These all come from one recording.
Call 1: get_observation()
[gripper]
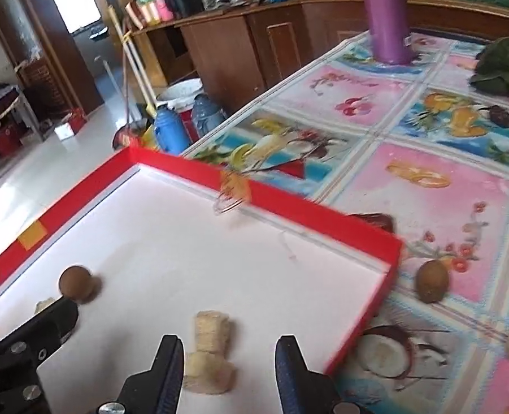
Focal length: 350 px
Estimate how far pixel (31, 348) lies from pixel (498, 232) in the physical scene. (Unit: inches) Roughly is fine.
11
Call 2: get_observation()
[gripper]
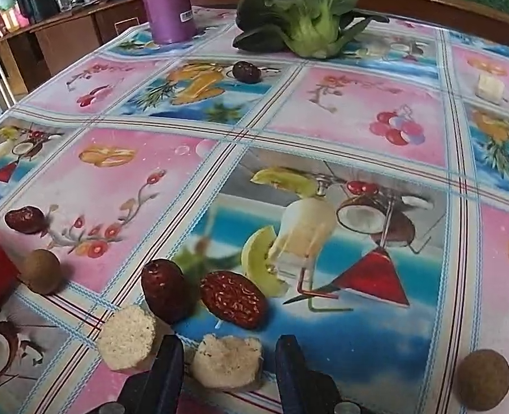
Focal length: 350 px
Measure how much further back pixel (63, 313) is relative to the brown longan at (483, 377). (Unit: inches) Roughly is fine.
2
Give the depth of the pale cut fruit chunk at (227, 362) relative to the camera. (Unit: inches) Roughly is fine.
4
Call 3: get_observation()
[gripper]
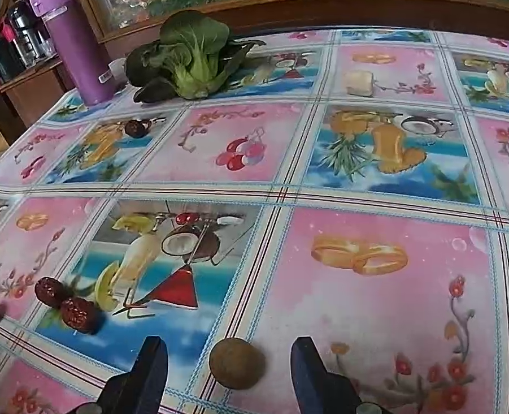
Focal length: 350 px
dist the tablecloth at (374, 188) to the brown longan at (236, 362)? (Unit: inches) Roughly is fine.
6
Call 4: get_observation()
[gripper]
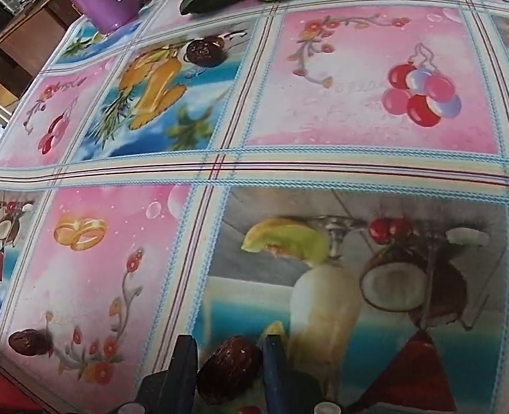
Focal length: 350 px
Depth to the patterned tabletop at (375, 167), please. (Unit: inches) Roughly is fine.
6
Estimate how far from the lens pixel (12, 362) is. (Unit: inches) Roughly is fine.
7
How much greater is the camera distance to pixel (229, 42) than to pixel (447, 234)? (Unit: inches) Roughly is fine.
4
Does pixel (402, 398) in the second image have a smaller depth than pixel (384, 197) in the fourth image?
Yes
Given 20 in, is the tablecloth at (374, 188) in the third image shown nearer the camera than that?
Yes
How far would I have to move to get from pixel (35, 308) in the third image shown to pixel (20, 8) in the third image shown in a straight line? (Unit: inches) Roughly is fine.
74
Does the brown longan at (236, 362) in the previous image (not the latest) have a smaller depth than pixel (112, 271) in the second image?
Yes
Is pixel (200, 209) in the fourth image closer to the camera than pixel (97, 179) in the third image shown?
Yes
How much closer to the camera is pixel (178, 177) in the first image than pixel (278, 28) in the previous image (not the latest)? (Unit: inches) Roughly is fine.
32
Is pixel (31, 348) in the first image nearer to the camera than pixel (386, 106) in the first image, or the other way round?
pixel (31, 348) in the first image
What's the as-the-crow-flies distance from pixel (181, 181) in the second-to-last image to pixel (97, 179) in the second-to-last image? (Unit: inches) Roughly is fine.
4
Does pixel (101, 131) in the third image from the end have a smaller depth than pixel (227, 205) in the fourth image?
No
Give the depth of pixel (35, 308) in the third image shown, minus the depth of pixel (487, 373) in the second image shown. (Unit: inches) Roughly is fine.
4
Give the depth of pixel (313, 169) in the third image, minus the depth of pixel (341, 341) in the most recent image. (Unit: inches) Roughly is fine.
5
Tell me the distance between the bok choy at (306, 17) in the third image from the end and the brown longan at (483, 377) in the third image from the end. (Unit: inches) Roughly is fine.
12
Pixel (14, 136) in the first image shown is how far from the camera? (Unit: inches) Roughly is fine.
130
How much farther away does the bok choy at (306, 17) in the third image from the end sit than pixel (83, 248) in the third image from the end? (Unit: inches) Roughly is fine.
5
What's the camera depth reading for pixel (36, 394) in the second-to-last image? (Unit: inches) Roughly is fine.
6
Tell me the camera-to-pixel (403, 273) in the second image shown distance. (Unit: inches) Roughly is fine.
6
